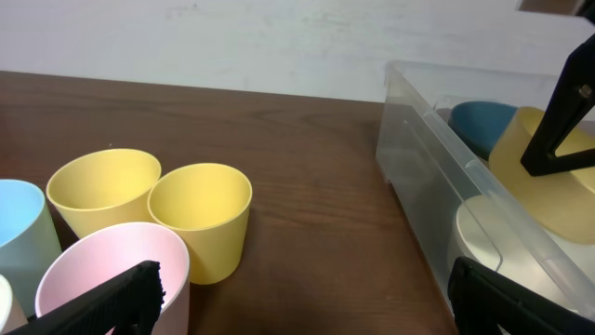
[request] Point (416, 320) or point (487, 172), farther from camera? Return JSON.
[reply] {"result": "point (416, 320)"}
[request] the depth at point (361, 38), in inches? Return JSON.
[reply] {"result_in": 21.6}
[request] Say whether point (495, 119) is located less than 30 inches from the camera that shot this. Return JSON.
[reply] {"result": true}
